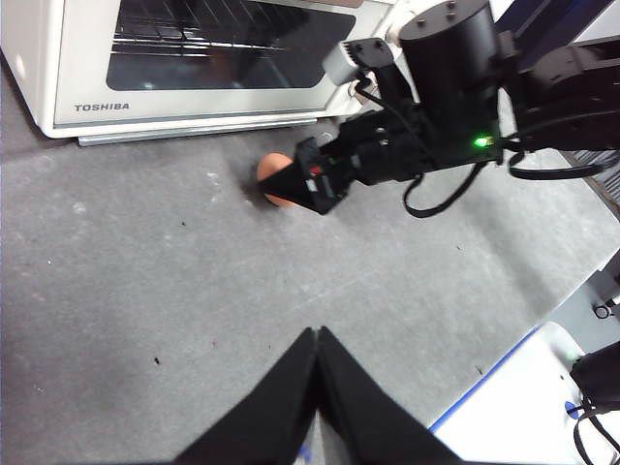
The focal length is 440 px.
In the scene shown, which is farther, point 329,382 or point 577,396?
point 577,396

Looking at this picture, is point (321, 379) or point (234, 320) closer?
point (321, 379)

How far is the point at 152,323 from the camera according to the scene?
0.33 meters

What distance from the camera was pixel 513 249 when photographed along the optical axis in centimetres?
62.7

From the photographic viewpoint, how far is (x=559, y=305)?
0.60 m

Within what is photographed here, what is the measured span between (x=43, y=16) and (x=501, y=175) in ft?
2.20

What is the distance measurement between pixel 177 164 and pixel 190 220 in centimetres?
6.5

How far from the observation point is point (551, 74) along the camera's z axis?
0.942 feet

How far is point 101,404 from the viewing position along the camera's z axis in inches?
11.10

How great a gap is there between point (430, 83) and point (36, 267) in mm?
305

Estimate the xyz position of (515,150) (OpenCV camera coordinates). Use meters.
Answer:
(0.150, -0.062, 0.334)

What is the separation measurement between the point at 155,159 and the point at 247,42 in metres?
0.14

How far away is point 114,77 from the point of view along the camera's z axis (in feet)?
1.08

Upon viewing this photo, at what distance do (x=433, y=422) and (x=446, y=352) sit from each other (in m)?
0.08

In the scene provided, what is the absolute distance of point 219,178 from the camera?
43.7cm

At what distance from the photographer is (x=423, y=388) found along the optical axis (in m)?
0.41

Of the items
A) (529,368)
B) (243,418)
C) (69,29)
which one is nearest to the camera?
(243,418)

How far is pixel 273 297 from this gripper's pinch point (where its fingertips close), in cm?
27.0

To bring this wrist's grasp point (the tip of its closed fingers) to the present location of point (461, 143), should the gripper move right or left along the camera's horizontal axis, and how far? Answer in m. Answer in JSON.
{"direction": "right", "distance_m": 0.108}

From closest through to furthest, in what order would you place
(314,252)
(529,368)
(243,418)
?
(243,418), (314,252), (529,368)

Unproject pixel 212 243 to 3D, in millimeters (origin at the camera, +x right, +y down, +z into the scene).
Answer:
(-93, 9, 390)

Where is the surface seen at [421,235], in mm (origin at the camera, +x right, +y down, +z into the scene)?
(129, 4, 542)

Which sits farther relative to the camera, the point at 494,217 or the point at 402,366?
the point at 494,217

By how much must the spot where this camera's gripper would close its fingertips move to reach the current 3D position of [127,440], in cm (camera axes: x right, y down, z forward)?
(-12.0, 10.1, 15.5)

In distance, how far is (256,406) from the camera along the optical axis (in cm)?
8.1

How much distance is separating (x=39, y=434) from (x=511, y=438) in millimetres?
396

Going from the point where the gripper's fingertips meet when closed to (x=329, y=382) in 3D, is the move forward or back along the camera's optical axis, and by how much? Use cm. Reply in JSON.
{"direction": "back", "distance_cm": 3.5}
